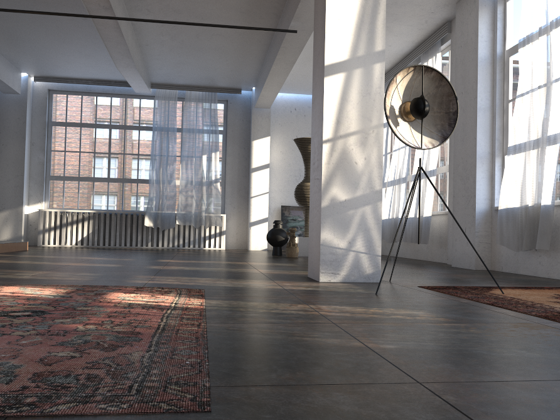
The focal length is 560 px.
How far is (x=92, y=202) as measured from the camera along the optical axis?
1344cm

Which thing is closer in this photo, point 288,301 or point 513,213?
point 288,301

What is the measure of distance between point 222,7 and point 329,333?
7455mm

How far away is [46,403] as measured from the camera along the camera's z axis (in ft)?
4.56

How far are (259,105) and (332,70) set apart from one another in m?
8.20

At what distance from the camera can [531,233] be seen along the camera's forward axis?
6.41 m

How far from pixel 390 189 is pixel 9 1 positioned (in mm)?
7614

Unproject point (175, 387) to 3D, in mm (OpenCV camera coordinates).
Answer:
(-294, 499, 1564)

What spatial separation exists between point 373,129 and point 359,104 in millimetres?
272

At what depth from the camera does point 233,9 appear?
888cm

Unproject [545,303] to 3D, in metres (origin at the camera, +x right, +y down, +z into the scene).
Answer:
(1.81, 0.64, 3.76)

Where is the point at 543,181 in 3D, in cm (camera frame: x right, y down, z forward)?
(299, -32, 626)

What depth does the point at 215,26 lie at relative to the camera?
25.9 ft

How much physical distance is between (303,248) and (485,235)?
3892 mm

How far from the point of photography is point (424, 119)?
16.2 ft

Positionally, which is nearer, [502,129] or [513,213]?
[513,213]

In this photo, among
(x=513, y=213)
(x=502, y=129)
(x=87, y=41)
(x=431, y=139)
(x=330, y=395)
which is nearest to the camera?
(x=330, y=395)

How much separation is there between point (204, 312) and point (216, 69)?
32.4 feet

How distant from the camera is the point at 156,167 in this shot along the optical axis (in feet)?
44.5

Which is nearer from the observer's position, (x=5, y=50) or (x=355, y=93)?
(x=355, y=93)

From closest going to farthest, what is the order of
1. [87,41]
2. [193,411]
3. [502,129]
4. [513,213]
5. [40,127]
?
1. [193,411]
2. [513,213]
3. [502,129]
4. [87,41]
5. [40,127]

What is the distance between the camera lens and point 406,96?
193 inches

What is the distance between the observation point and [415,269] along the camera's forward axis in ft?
24.0
